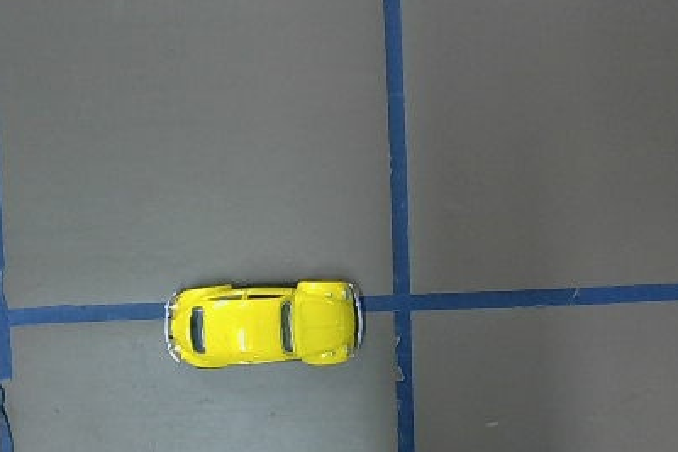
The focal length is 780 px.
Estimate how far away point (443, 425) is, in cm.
46.8
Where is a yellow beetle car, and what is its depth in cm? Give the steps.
Position in the image: (217, 325)
Opposite edges: (166, 325), (363, 322)
Apparent size = √((363 − 166)² + (325 − 322)²) = 197 px
Physical size ≈ 11.4 cm
Depth = focal length × physical size ÷ apparent size = 780 × 11.4 ÷ 197 = 45.1 cm
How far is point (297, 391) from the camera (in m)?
0.47
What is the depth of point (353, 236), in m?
0.47
